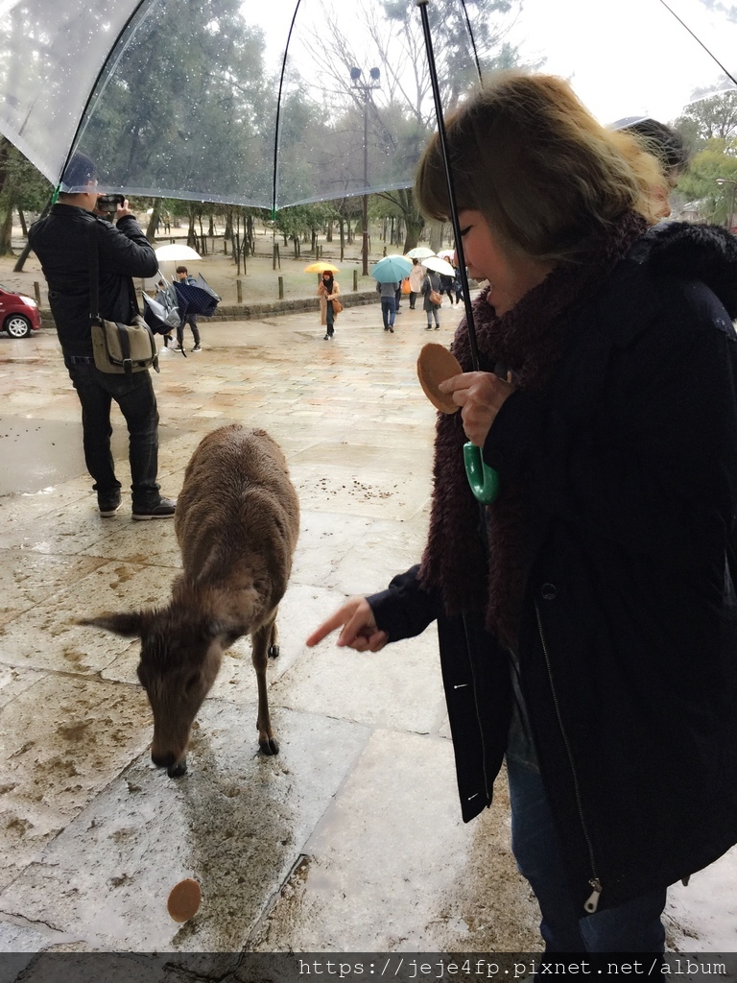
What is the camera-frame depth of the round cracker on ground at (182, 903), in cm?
251.4
